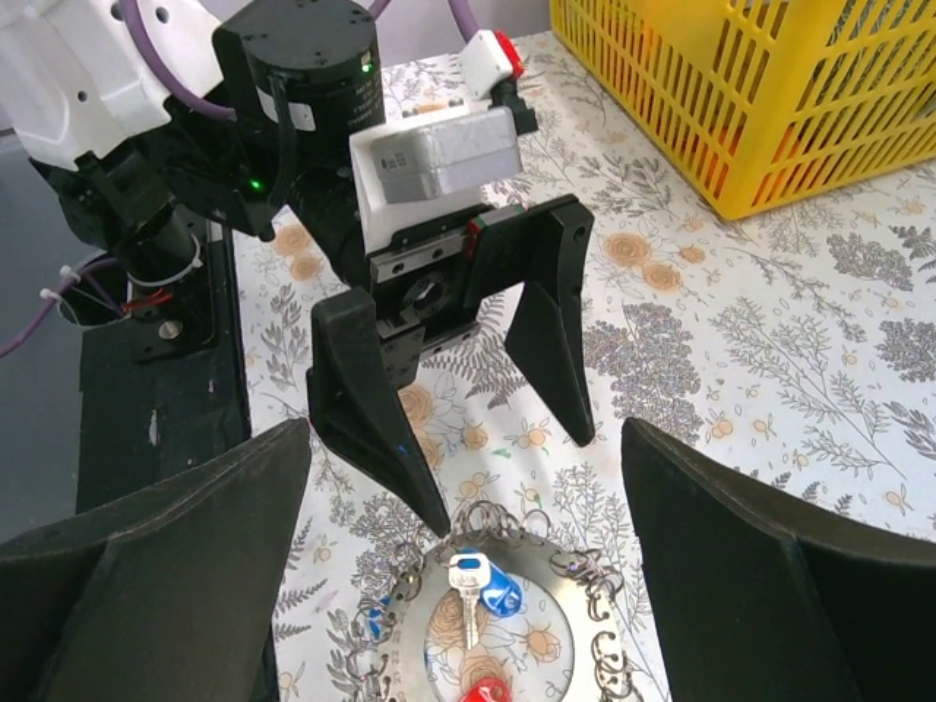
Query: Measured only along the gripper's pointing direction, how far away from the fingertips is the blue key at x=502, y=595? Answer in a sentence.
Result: The fingertips would come level with the blue key at x=502, y=595 after a forward move of 1.2in.
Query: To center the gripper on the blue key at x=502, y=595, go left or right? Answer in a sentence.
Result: The blue key at x=502, y=595 is positioned to the gripper's right.
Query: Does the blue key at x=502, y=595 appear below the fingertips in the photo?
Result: Yes.
